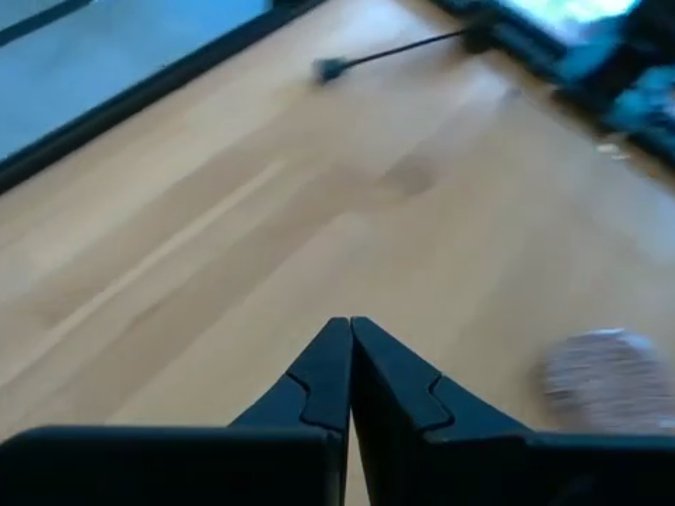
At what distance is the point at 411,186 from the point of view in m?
0.521

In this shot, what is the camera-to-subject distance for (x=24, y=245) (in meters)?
0.401

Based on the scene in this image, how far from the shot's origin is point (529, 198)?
1.149 ft

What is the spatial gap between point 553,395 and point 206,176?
0.371m

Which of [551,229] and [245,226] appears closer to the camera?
[551,229]

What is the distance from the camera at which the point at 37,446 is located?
3.3 centimetres

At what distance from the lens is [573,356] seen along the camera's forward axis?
260mm

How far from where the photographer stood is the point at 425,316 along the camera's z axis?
0.290 metres

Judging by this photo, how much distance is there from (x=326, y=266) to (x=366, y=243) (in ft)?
0.166

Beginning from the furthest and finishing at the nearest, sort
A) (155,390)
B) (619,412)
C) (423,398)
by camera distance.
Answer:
(155,390)
(619,412)
(423,398)

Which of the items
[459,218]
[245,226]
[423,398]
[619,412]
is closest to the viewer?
[423,398]

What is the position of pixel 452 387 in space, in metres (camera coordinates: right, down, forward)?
(0.017, 0.020, 0.070)

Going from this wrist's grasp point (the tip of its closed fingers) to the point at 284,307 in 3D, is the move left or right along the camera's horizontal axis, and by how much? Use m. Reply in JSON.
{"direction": "left", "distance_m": 0.052}

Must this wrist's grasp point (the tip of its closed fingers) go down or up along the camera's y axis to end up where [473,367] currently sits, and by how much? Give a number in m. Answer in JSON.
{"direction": "down", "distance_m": 0.050}

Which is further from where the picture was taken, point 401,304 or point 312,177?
point 312,177

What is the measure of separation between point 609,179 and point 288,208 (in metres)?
0.285

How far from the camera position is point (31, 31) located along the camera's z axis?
1.560m

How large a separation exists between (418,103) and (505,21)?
0.222 m

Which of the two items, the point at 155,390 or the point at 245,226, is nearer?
the point at 155,390

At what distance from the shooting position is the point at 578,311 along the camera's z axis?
31.6cm

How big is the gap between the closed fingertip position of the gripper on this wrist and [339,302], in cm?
33.4

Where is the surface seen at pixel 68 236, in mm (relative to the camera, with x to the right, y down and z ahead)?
(-256, -15, 413)

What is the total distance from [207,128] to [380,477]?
485mm

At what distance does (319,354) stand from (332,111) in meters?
0.502

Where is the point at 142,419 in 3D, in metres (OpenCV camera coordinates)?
(-0.161, 0.137, 0.361)

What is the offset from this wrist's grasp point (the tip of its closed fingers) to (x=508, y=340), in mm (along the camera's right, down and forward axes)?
(106, 36, 185)

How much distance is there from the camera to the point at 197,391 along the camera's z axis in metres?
0.380
